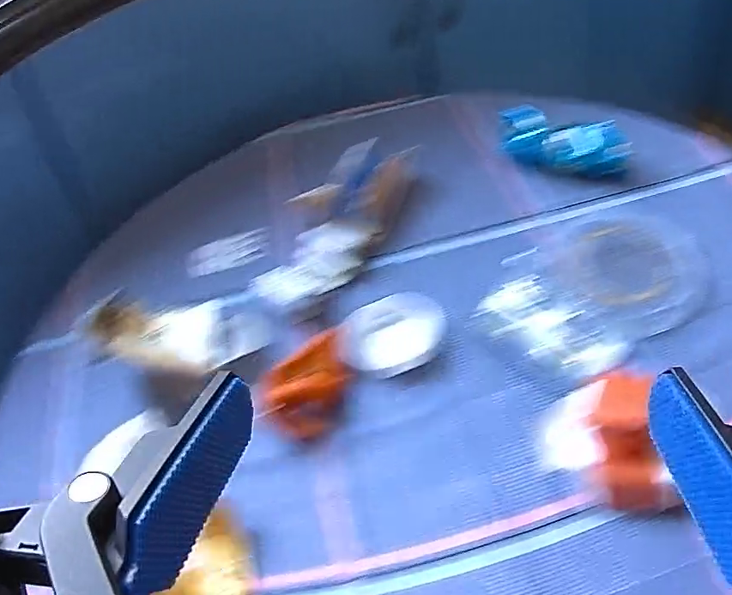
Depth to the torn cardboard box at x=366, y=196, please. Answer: 30.9 cm.
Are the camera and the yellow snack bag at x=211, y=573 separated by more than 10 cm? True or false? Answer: True.
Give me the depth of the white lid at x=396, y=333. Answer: 27.0 cm.
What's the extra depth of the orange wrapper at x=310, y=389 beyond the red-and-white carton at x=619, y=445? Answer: 5.2 cm.
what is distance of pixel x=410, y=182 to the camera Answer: 35.0 cm.
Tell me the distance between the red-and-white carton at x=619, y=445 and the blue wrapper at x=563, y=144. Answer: 20.5 cm.
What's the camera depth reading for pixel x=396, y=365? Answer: 25.6 cm.
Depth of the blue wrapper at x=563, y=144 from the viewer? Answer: 31.6 cm.
